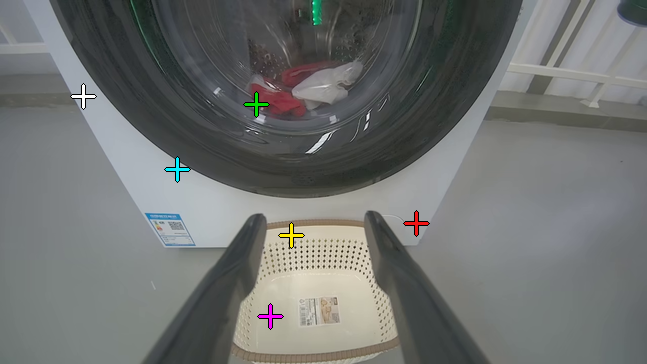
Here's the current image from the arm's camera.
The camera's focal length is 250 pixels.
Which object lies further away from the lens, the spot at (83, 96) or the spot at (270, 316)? The spot at (270, 316)
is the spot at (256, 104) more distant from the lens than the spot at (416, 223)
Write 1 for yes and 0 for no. 0
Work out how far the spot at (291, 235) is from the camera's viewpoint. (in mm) 475 mm
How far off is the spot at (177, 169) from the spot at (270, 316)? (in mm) 317 mm
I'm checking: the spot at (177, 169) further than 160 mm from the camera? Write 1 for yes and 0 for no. 1
